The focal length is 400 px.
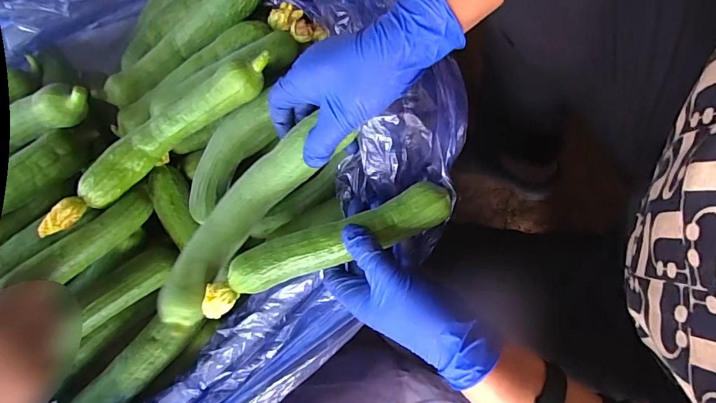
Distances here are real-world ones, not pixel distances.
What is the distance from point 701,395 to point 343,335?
0.264 meters

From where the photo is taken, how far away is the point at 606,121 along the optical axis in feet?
1.389

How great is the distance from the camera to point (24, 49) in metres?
0.428

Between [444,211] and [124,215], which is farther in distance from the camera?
[124,215]

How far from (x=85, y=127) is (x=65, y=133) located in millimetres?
24

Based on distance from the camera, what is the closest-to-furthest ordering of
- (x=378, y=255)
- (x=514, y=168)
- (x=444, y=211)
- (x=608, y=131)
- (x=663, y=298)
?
(x=663, y=298) → (x=378, y=255) → (x=444, y=211) → (x=608, y=131) → (x=514, y=168)

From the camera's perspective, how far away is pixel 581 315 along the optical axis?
397 millimetres

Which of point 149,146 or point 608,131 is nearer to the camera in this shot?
point 149,146

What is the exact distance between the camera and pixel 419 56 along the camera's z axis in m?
0.284

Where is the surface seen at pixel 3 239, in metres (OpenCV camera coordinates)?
(-0.344, 0.037, 0.392)

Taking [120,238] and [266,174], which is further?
[120,238]

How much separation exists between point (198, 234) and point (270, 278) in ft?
0.259

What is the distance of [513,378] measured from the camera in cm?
29.0

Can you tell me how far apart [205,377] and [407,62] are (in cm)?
34.4

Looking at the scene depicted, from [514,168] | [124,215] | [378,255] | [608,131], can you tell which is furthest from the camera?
[514,168]

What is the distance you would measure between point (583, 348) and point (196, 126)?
42.7 centimetres

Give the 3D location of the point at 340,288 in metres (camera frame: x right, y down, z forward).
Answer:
(-0.015, 0.076, 0.351)

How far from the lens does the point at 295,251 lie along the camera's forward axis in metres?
0.334

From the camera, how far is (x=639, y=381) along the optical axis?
35.8cm

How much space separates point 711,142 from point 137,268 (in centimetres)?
45.4

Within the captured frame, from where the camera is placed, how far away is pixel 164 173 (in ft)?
1.391

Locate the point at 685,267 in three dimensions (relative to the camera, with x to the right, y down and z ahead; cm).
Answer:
(18.0, 3.6, 22.2)

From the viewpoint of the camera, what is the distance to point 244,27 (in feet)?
1.388
